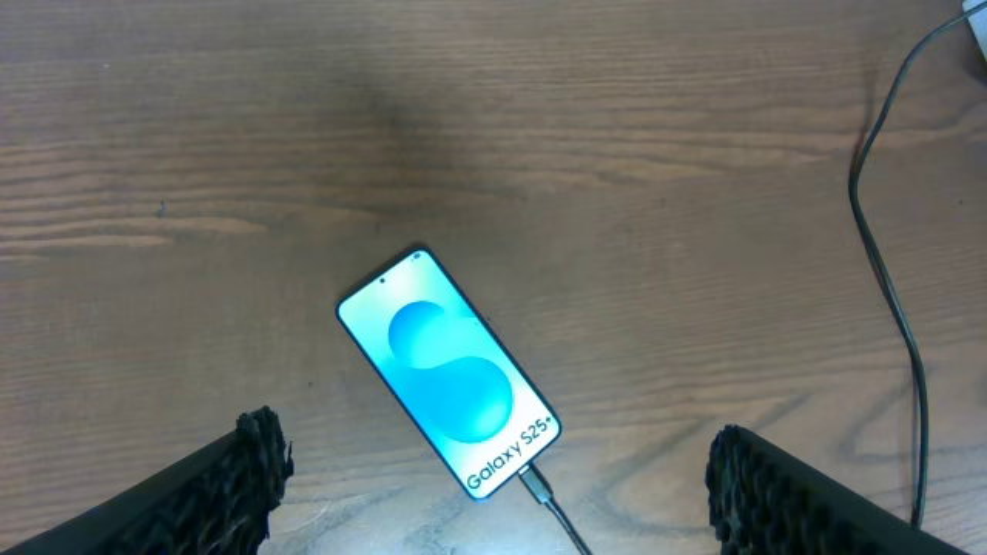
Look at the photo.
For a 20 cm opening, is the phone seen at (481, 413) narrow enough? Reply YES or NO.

YES

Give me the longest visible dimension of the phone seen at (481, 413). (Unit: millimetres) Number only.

158

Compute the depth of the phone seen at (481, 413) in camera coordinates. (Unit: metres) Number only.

0.319

